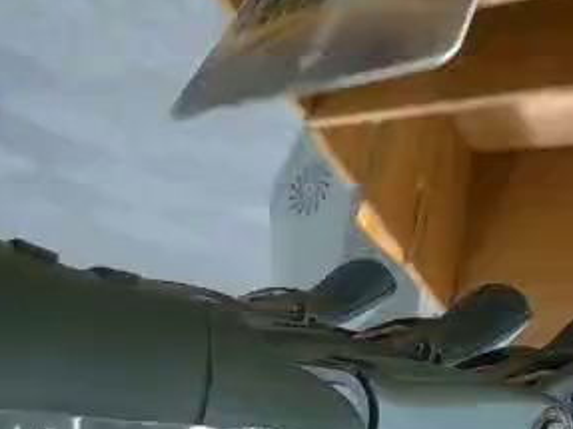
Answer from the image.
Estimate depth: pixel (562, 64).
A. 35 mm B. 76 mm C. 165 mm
C.
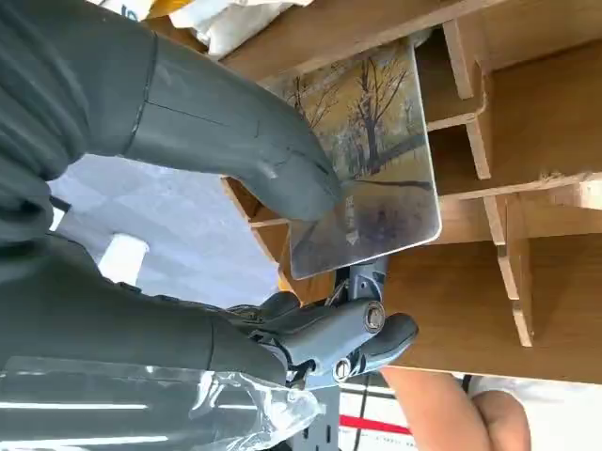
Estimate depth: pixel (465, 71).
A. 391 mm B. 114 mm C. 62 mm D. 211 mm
B.
